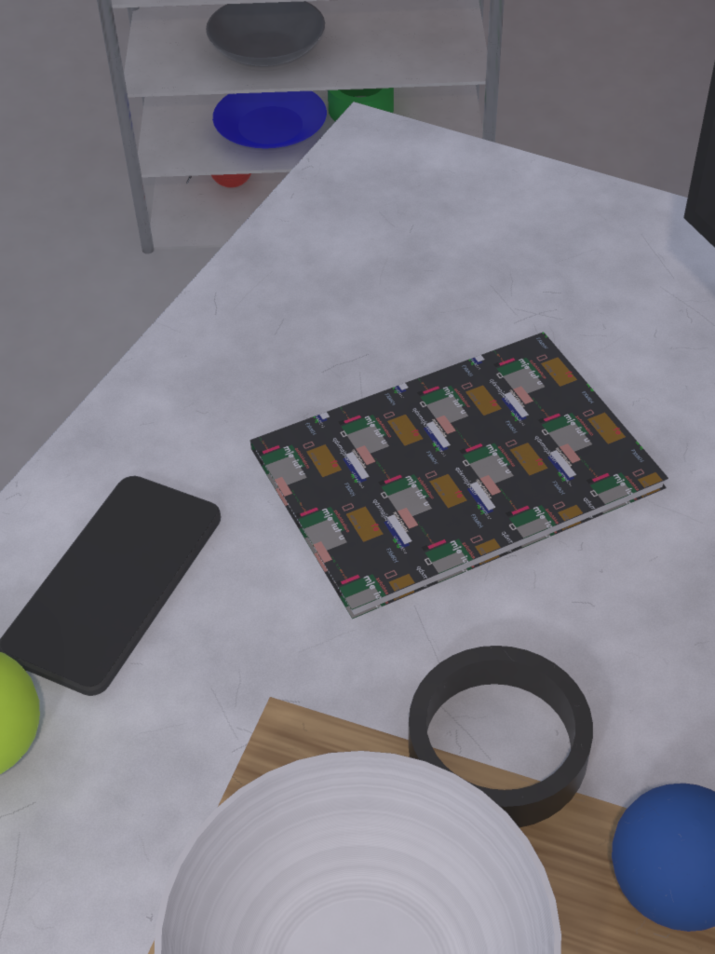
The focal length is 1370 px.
checking depth order, pixel (103, 769) or the ball at pixel (669, 856) nearer the camera?
=> ball at pixel (669, 856)
distance camera the book at pixel (452, 471)
(Unit: millimetres)
=> 829
How far is the phone at pixel (110, 585) from me, looking through this camera in millimetres?
=> 781
Report the depth value at pixel (409, 783). (Unit: millimetres)
=> 656
